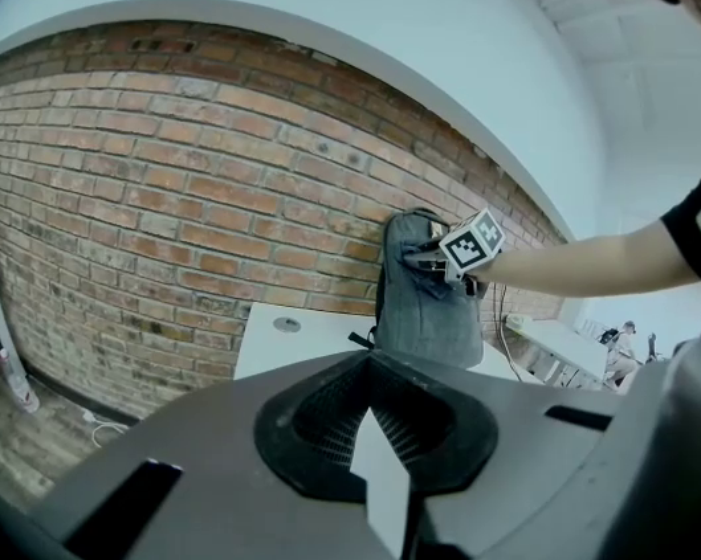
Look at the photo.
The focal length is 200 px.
**Question:** How far off is the surface at (229, 366) from whoever took this picture?
(A) 570 mm (B) 1165 mm
**Answer:** (A) 570 mm

**Question:** please estimate depth for the surface at (237, 328)
(A) 536 mm (B) 1053 mm (C) 139 mm (D) 273 mm
**Answer:** (A) 536 mm

**Question:** What is the distance between the surface at (237, 328) and the surface at (290, 97), measured point to point?
(A) 372 mm (B) 633 mm
**Answer:** (B) 633 mm

**Question:** Find the depth of the surface at (354, 122).
(A) 427 mm (B) 200 mm (C) 912 mm (D) 94 mm
**Answer:** (A) 427 mm

